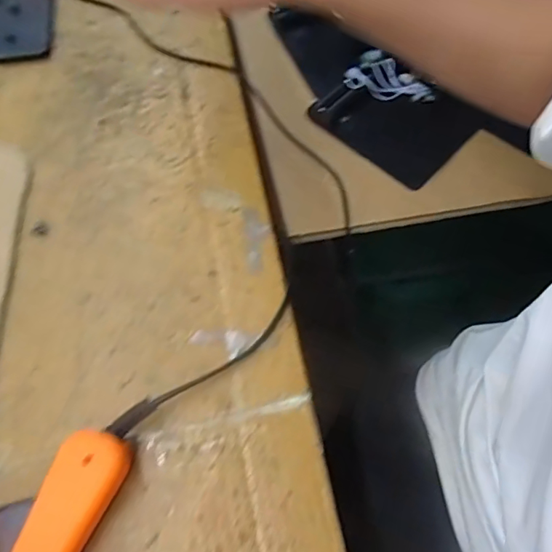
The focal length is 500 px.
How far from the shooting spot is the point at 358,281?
791 millimetres

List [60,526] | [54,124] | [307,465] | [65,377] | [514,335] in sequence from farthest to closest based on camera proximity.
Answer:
1. [54,124]
2. [514,335]
3. [65,377]
4. [307,465]
5. [60,526]

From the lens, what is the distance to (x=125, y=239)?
362mm

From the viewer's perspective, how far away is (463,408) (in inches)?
15.28

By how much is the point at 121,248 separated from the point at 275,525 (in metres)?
0.206

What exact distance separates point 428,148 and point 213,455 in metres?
0.347

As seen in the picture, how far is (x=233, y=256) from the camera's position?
1.161ft

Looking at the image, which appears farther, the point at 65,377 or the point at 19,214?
the point at 19,214

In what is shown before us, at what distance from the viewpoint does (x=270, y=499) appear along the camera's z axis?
0.915 ft

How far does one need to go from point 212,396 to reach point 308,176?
0.208m

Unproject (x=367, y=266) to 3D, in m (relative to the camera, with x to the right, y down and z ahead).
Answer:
(0.148, -0.015, 0.789)

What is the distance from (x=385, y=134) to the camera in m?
0.477

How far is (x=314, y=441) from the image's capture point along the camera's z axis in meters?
0.292

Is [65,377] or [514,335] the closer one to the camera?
[65,377]

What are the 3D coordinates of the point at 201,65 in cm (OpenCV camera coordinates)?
(-6.4, -18.6, 44.7)

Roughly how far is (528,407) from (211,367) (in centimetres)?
21.2

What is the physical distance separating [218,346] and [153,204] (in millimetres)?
124

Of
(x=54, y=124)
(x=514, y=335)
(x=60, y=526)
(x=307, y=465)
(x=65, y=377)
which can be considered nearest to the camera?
(x=60, y=526)

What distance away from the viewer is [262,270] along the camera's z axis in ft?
1.142

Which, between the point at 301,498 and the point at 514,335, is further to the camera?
the point at 514,335

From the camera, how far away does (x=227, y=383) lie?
0.309 meters

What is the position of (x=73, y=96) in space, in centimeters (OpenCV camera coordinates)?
(-16.8, -15.0, 43.5)

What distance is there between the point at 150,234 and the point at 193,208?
0.119ft
